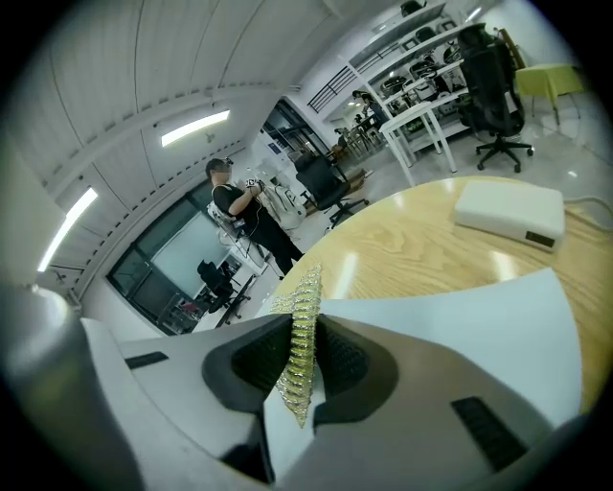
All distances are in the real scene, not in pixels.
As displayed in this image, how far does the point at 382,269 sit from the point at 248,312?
8.700 feet

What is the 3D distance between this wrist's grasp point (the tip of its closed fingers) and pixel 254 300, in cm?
277.6

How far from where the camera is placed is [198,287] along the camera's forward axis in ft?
9.389

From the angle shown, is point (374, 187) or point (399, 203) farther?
point (374, 187)

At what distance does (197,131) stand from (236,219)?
8.044ft

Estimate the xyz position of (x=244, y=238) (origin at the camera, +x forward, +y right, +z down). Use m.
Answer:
(1.413, -0.621, -0.064)

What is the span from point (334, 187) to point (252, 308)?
240.1cm

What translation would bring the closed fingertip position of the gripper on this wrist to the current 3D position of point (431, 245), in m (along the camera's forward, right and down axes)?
(0.064, 0.187, -0.052)

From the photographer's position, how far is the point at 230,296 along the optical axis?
8.863 feet

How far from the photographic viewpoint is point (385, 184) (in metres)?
2.047

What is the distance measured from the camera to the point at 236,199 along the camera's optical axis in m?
1.180

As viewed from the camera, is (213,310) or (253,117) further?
(253,117)

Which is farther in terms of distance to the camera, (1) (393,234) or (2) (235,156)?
(2) (235,156)

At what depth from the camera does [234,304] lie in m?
2.580

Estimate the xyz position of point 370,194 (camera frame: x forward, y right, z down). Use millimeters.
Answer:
(2205, 1055, -829)

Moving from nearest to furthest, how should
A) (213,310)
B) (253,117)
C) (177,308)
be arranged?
(213,310) < (177,308) < (253,117)

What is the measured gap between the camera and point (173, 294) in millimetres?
2456

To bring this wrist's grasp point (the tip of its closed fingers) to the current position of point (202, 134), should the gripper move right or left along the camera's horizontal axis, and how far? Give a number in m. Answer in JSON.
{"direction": "left", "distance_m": 2.059}

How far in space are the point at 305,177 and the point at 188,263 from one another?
3.176 meters

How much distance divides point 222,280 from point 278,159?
4.055m

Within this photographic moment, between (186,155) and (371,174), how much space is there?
3.972m

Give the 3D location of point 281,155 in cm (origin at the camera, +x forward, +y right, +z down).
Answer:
(451.0, -85.0, -305.0)

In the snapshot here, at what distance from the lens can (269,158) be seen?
419.7cm

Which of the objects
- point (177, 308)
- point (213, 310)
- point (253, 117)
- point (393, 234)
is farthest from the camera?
point (253, 117)

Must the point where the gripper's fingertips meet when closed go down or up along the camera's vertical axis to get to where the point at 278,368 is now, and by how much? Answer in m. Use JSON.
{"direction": "down", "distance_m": 0.034}

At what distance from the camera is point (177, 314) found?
2419 mm

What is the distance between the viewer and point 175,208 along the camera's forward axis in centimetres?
283.0
